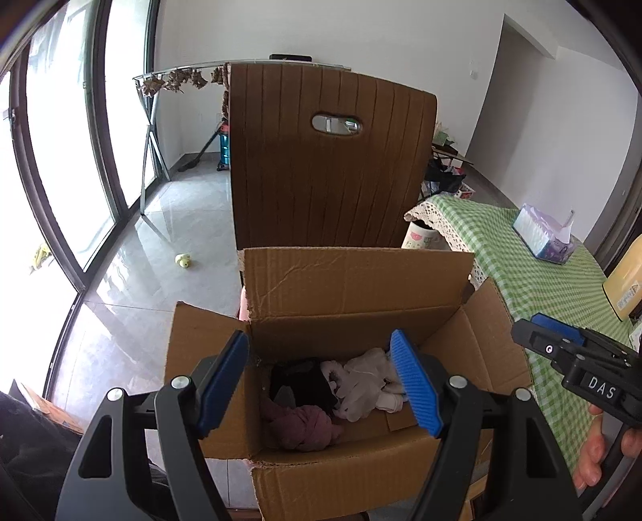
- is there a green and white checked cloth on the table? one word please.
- yes
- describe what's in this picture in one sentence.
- a gripper with blue pads is held over an open cardboard box with black, white and pinkish cloth items inside, in a bright room with a tiled floor, a brown slatted panel and a table with a green checked cloth.
- Please tell me the depth of the tiled floor located at column 161, row 241 as seen from the camera. Report lengths in inches.
- ~50.1 in.
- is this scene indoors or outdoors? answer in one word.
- indoors
